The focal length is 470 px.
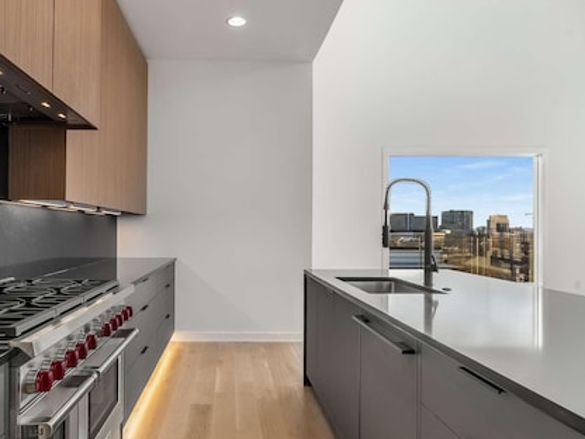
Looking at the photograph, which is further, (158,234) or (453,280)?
(158,234)

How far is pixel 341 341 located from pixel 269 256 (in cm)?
238

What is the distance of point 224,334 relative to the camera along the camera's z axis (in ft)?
14.9

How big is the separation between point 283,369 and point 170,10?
9.46ft

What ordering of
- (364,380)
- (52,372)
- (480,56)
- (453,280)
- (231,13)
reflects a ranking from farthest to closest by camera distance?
(480,56) > (231,13) > (453,280) > (364,380) > (52,372)

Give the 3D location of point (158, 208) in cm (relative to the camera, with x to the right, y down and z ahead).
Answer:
(-133, -10, 449)

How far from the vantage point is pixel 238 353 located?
4.12 meters

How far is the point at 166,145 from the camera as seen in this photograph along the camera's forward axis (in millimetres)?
4523

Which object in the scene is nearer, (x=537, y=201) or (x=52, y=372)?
(x=52, y=372)

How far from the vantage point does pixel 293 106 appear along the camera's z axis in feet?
15.3

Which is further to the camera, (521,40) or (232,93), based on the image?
(521,40)

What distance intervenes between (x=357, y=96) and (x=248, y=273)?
278 cm

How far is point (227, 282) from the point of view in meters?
4.56

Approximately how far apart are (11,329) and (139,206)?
314cm

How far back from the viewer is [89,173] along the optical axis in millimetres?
2603

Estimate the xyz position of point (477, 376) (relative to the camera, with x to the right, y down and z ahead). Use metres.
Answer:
(0.39, 0.34, 1.05)

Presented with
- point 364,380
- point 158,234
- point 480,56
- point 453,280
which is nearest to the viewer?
point 364,380

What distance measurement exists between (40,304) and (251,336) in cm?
320

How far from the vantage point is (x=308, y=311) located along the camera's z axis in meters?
3.24

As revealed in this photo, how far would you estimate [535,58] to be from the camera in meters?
6.39

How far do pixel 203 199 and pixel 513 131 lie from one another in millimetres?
4108

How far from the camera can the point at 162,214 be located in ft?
14.8

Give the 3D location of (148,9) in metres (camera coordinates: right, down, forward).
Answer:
(-1.08, -1.56, 3.44)
